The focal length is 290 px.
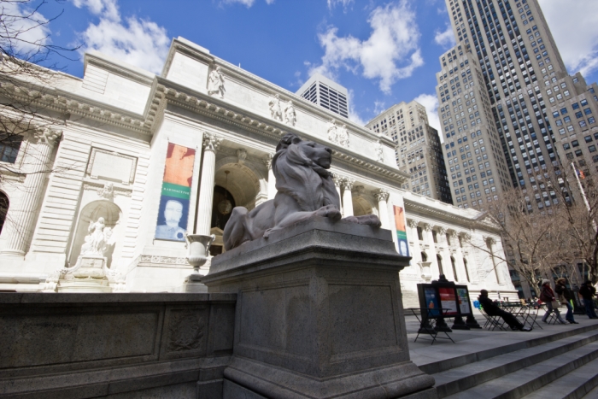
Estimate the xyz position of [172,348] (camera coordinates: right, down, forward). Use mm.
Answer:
(-1393, 1632, 3236)

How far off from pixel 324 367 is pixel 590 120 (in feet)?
318

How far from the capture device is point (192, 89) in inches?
725

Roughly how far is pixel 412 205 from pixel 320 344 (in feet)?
125

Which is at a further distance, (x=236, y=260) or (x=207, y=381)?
(x=236, y=260)

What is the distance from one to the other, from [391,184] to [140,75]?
24158 mm

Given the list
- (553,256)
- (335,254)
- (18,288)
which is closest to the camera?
(335,254)

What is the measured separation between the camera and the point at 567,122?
75062mm

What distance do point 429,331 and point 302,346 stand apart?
5110 mm

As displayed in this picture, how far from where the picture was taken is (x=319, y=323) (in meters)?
2.47

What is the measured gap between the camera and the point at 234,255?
4.16 metres

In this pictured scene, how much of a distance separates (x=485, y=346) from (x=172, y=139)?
17309 millimetres

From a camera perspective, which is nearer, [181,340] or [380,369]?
[380,369]

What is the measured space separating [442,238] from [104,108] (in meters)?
40.6

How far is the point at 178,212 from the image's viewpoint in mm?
16125

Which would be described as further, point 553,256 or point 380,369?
point 553,256

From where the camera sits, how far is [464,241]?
141ft

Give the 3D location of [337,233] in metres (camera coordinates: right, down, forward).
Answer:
(0.37, 0.33, 2.87)

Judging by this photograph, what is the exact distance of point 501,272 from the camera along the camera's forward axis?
1740 inches

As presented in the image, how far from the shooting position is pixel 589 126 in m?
66.2

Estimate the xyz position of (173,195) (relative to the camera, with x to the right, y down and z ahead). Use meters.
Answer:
(-6.89, -0.24, 16.23)

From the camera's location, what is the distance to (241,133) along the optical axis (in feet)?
68.0

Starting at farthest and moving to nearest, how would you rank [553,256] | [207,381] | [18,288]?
[553,256]
[18,288]
[207,381]
